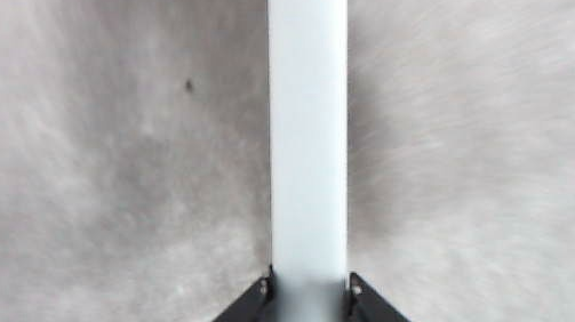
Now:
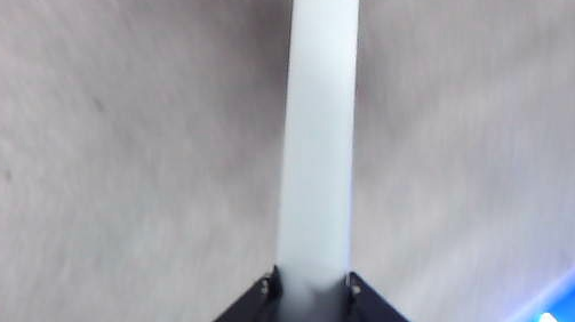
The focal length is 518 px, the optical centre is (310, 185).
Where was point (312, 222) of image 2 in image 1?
moved
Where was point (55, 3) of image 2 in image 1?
out of view
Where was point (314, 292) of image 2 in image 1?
moved
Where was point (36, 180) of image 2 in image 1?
out of view
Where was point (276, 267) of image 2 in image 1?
moved
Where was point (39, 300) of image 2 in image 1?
out of view
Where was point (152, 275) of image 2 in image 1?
out of view
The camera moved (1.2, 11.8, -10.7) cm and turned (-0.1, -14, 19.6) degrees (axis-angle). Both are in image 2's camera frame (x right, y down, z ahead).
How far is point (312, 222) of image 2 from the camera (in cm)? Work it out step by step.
Match in image 1: it moved, so can't triangulate
Estimated depth ≈ 11.8 cm
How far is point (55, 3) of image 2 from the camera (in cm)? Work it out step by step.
Match in image 1: out of view, so can't triangulate
Estimated depth ≈ 32.7 cm
